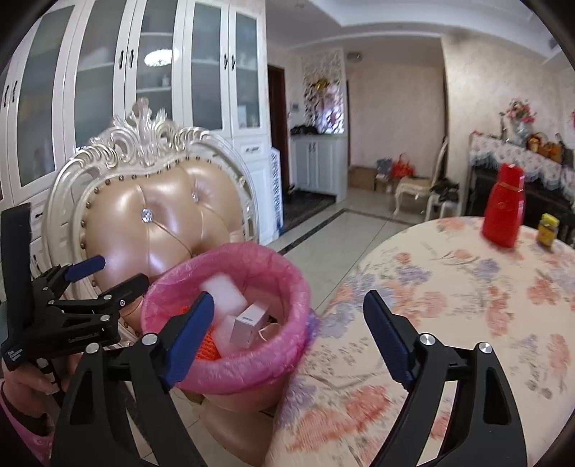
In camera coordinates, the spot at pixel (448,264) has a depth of 15 inches.
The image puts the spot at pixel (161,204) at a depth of 14 inches.
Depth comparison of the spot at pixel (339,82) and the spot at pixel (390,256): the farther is the spot at pixel (339,82).
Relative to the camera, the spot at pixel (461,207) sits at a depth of 74 inches.
